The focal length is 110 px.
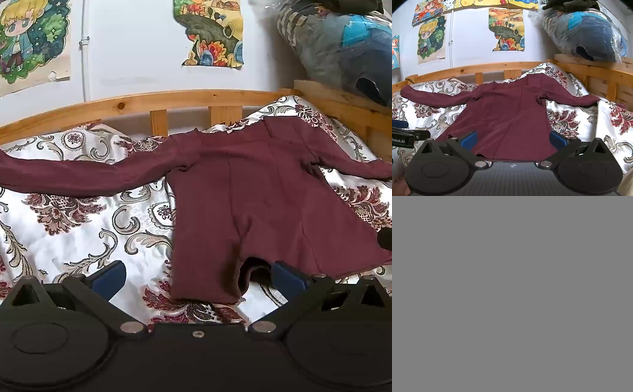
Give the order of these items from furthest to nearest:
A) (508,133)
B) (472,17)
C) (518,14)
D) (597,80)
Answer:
(518,14), (472,17), (597,80), (508,133)

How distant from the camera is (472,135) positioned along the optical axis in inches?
4.10

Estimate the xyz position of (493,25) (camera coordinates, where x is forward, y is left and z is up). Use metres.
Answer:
(0.634, 0.144, 0.551)

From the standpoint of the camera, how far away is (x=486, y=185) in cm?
3.9

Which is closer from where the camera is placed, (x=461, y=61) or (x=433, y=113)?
(x=433, y=113)

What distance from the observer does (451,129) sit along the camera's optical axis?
1.041 feet

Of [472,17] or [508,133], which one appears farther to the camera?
[472,17]

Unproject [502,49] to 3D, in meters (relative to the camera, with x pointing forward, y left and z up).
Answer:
(0.713, 0.082, 0.388)

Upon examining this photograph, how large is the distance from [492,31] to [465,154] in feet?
2.650

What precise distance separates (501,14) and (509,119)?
0.745 meters

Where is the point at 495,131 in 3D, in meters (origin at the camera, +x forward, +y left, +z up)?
(0.320, 0.055, -0.079)

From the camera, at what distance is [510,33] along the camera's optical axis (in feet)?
2.238

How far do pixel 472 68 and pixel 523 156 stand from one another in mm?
607

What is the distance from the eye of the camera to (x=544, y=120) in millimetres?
356

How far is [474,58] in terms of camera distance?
68.9 centimetres

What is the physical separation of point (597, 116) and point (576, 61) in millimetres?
445

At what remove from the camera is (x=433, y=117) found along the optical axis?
385 mm

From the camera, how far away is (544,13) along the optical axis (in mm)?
576

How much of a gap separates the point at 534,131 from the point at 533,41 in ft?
2.302

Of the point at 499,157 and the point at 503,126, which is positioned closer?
the point at 499,157

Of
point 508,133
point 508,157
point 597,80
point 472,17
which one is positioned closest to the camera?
point 508,157

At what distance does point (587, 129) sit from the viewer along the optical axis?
0.260 meters

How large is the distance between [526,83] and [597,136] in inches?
18.04
